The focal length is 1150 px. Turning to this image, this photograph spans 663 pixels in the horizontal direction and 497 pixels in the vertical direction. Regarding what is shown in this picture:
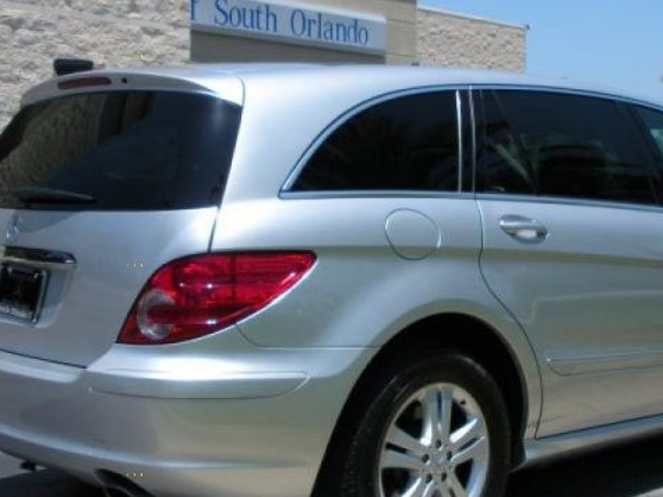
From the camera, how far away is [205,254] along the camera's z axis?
11.4ft

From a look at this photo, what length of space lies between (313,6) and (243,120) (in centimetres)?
1805

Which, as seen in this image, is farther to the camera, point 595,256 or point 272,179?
point 595,256

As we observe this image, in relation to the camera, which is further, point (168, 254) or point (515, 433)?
point (515, 433)

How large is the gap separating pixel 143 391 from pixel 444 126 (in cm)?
152

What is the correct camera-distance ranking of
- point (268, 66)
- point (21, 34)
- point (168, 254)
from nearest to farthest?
point (168, 254) → point (268, 66) → point (21, 34)

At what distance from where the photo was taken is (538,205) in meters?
4.29

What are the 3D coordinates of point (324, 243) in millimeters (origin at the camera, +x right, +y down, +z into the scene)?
(-21, -16, 3622)

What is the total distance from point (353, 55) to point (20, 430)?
62.8ft

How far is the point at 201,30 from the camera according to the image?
19.5m

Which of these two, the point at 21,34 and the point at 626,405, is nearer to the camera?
the point at 626,405

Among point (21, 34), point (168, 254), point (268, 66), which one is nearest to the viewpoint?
point (168, 254)

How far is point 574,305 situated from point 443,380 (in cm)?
72

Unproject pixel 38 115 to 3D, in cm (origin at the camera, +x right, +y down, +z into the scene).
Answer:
(-112, -51, 447)

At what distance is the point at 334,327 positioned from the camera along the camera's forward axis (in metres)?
3.59

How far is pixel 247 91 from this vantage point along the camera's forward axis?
3.79 meters

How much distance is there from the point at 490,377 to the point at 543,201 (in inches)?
29.4

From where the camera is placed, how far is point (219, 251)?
3477 millimetres

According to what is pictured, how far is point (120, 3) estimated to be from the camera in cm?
1682

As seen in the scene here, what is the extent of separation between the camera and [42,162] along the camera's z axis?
13.8 feet

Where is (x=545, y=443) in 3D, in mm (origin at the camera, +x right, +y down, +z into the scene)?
(794, 724, 4258)

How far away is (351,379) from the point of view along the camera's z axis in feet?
11.8

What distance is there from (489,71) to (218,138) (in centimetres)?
143
